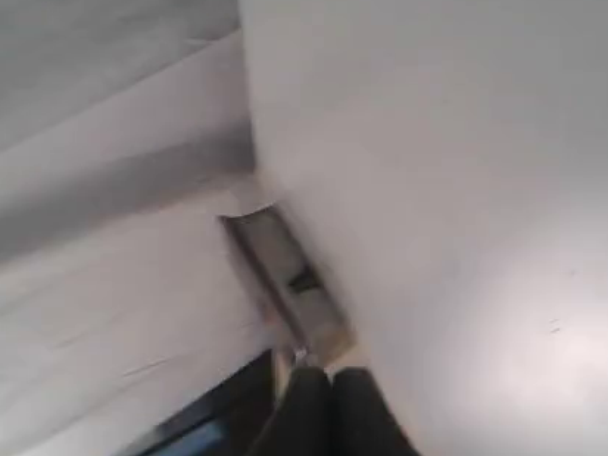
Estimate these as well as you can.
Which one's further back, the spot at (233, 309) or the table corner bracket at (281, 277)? the spot at (233, 309)
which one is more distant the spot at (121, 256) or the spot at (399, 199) the spot at (121, 256)
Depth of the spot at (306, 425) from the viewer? roughly 9.5 cm
